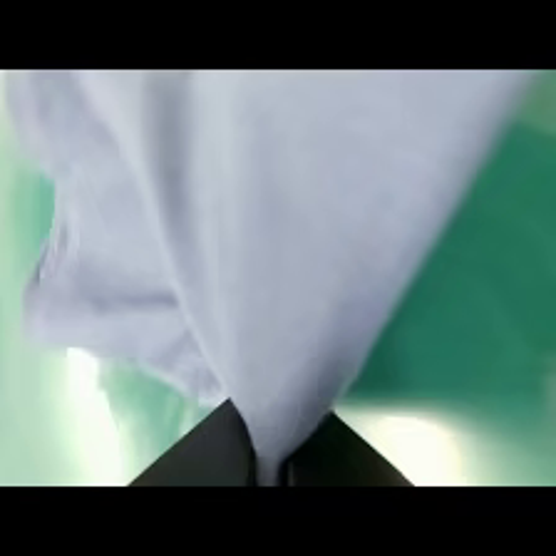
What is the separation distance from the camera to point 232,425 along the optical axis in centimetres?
13.1

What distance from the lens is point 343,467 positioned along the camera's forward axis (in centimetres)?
11.0

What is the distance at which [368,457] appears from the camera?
0.116 m

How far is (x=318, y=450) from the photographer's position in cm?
11.9

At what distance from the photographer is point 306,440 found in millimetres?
125

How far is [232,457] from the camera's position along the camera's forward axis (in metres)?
0.114
